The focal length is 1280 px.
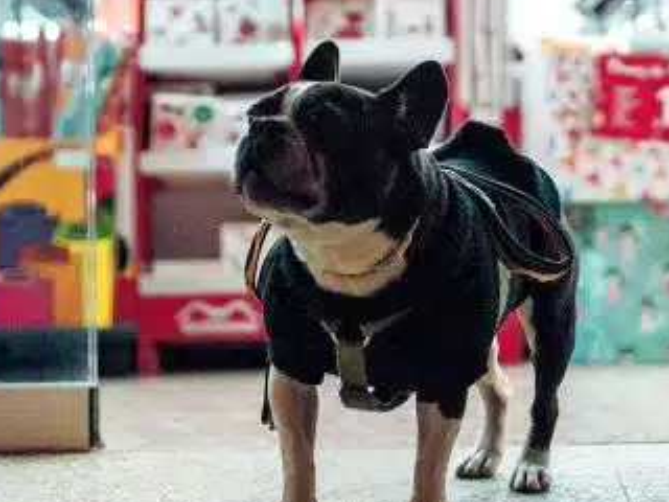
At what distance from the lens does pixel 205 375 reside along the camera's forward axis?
4.41 meters

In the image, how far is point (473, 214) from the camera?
68.9 inches

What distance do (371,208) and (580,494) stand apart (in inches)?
30.3

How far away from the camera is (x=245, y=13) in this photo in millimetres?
4525

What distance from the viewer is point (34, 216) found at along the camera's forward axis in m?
4.37

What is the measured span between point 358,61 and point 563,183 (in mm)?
830

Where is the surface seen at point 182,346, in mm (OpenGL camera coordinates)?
(-526, -329, -4566)

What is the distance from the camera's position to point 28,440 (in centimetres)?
268

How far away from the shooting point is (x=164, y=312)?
4520 mm

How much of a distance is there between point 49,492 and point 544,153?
97.0 inches

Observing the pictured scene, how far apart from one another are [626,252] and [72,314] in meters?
1.86

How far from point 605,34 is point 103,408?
9.06 ft

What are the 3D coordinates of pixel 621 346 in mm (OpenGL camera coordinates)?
(970, -321, -4291)

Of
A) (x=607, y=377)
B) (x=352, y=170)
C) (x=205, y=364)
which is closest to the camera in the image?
(x=352, y=170)

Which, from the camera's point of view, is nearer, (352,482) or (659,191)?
(352,482)

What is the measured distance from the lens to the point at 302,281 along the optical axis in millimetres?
1708

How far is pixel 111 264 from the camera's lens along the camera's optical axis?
14.9ft

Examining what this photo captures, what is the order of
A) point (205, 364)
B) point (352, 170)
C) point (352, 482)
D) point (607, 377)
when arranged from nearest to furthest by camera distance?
point (352, 170) < point (352, 482) < point (607, 377) < point (205, 364)

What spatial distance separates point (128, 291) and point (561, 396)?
1824 millimetres

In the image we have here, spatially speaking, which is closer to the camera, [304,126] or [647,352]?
[304,126]

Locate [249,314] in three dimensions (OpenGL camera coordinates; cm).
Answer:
(-29, -22, -448)

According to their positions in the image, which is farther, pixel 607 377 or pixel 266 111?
pixel 607 377

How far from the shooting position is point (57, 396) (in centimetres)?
268
